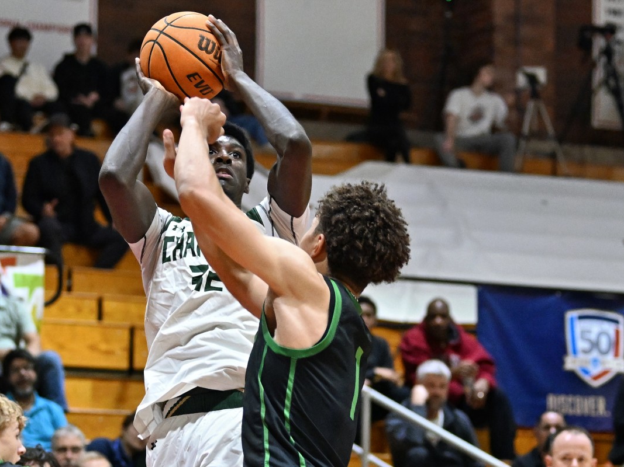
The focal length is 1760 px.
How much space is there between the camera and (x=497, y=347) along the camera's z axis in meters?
13.8

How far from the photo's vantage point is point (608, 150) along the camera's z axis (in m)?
20.5

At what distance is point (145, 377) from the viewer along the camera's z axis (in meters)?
5.58

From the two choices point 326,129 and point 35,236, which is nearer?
point 35,236

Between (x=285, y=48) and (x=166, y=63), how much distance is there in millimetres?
14027

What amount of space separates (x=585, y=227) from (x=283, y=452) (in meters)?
13.0

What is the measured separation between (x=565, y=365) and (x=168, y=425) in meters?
8.89

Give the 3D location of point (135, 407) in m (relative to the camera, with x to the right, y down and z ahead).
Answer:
(-1.24, 1.23, 12.36)

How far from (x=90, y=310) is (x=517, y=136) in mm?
7469

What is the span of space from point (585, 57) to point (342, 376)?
16.6 meters

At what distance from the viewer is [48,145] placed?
49.0 ft

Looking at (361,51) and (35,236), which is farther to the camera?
(361,51)

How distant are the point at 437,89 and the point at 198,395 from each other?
1549 centimetres

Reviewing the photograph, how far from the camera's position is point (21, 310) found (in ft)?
37.7

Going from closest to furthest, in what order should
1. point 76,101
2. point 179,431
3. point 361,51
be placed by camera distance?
point 179,431 → point 76,101 → point 361,51

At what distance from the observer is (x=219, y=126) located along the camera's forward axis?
492cm

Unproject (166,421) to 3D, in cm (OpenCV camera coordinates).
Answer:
(-46, 59, 550)

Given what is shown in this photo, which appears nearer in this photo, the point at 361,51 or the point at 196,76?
the point at 196,76

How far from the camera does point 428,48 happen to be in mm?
20750

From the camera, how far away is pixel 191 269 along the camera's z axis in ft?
18.6

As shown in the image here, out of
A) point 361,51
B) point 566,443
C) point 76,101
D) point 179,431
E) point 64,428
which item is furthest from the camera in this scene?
point 361,51

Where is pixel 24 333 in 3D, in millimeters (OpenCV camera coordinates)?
(-1871, 652, 11417)

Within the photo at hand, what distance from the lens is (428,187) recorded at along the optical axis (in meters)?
16.7
